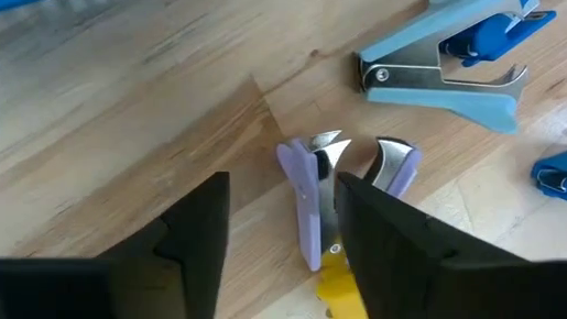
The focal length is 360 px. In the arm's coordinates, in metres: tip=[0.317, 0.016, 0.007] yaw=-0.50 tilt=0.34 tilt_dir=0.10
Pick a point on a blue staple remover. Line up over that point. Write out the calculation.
Blue staple remover: at (459, 88)
Going straight down, the gripper lands at: (265, 169)
Offset right in the picture ≈ 0.061 m
Offset up in the picture ≈ 0.029 m
Picture right, in the arm's axes = (cos(yaw), sin(yaw)) = (cos(-0.50), sin(-0.50)) = (0.878, -0.479)
Picture up, in the arm's axes = (-sin(yaw), cos(yaw)) = (0.479, 0.878)
Move = offset right × picture right + offset up × picture up = 0.061 × (0.878, -0.479) + 0.029 × (0.479, 0.878) = (0.067, -0.004) m
Goal = tip + move = (0.317, 0.016) + (0.067, -0.004) = (0.384, 0.012) m
Distance to move = √(0.067² + (-0.004)²) = 0.067 m
Lined up before moving (within 0.02 m)? 0.067 ≥ 0.02, so no
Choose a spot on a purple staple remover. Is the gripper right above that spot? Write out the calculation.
Purple staple remover: at (307, 237)
Going straight down, the gripper lands at: (265, 169)
Offset right in the picture ≈ 0.011 m
Offset up in the picture ≈ -0.022 m
Picture right, in the arm's axes = (cos(yaw), sin(yaw)) = (cos(-0.50), sin(-0.50)) = (0.878, -0.479)
Picture up, in the arm's axes = (-sin(yaw), cos(yaw)) = (0.479, 0.878)
Move = offset right × picture right + offset up × picture up = 0.011 × (0.878, -0.479) + (-0.022) × (0.479, 0.878) = (-0.001, -0.025) m
Goal = tip + move = (0.317, 0.016) + (-0.001, -0.025) = (0.316, -0.009) m
Distance to move = √((-0.001)² + (-0.025)²) = 0.025 m
Lined up (within 0.02 m)? 0.025 ≥ 0.02, so no
